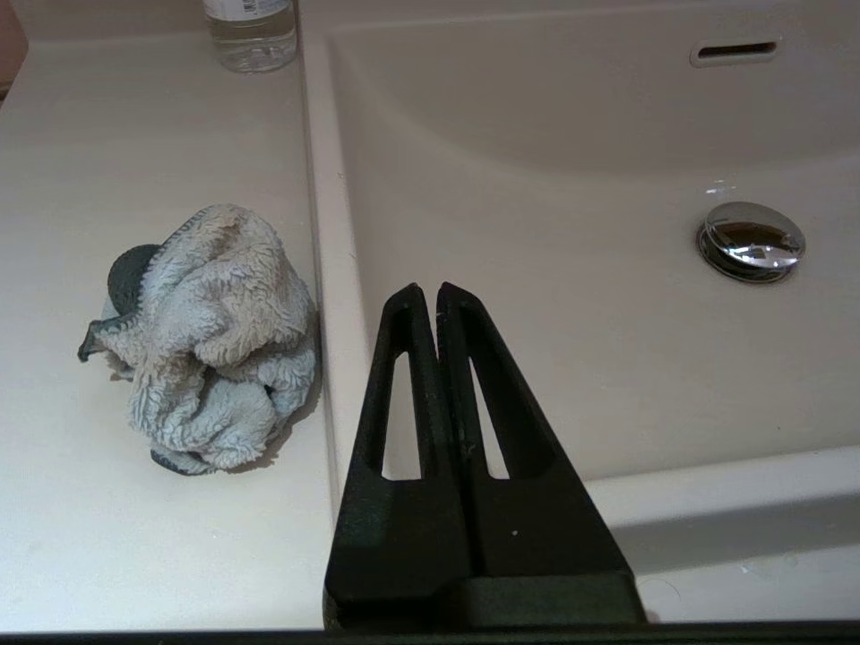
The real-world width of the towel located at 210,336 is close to 8.0 cm.
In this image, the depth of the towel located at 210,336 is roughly 21.2 cm.
